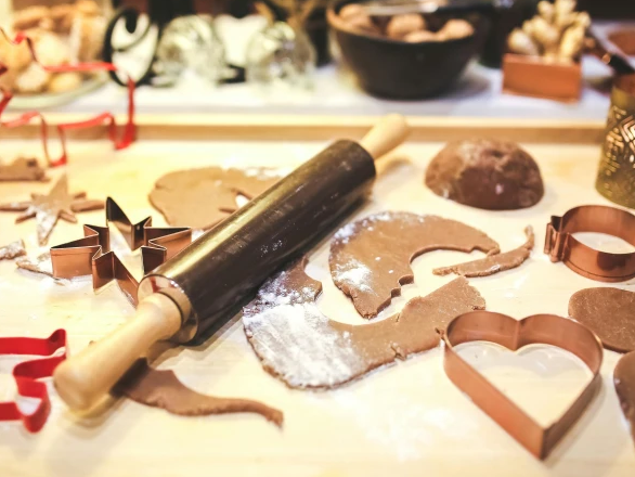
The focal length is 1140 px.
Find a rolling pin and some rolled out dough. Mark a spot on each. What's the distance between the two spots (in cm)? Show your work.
Rolling pin: at (232, 261), depth ≈ 76.7 cm
Rolled out dough: at (341, 343), depth ≈ 75.2 cm
Gap across the image ≈ 9.0 cm
Depth gap = 76.7 - 75.2 = 1.5 cm
Straight-line distance = √(gap across the image² + depth gap²) = √(9.0² + 1.5²) = 9.1 cm
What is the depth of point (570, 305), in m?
0.79
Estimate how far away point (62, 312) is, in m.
0.79
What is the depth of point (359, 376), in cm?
73.0
